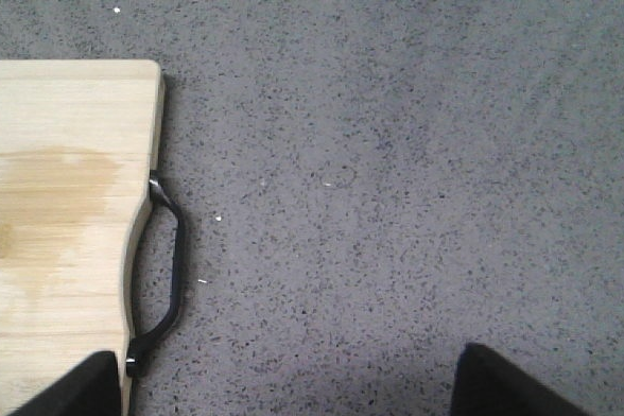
Operator: Exercise: find the lateral displacement from the fingertips to the black loop handle. (in inches)
Robot: 2.8 left
Operator: left or right to line up w/ the board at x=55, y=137?
Robot: left
Operator: how far till the fingertips are even with the black loop handle
(in inches) Digits only.
Robot: 4.6
Operator: How far does the hand have to reach forward to get level with the board in inches? Digits only.
Robot: 8.0
